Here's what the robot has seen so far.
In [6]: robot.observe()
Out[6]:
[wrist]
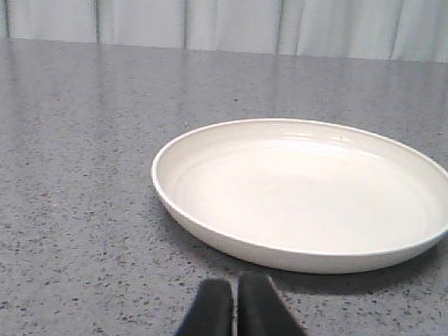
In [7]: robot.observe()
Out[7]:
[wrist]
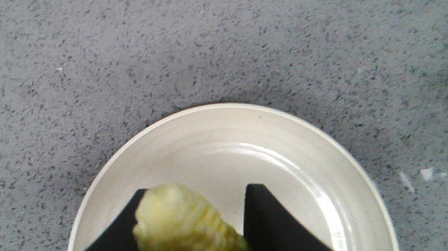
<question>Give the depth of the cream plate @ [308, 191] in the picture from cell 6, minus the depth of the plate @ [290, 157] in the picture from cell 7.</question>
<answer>15.1 cm</answer>
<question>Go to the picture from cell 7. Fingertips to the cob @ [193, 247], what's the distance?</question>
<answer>3.2 cm</answer>
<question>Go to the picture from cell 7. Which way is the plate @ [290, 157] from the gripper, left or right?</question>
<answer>right</answer>
